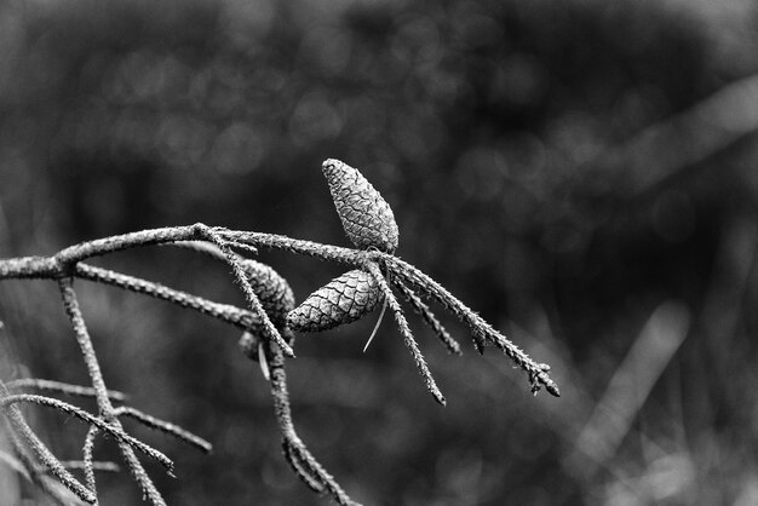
Query: How wide is the bare stem at pixel 474,322, for grasping purposes? Measure in inches. Return JSON.
Result: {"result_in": 0.2}
Query: How far away does the thin twig at pixel 171,295 sit from the point where this was shot? Measure in inches. Return JSON.
Result: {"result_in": 22.8}
Query: How long is the small side branch at pixel 406,333, measured along its longest visible side? Measure in inches. Return JSON.
Result: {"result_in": 2.4}
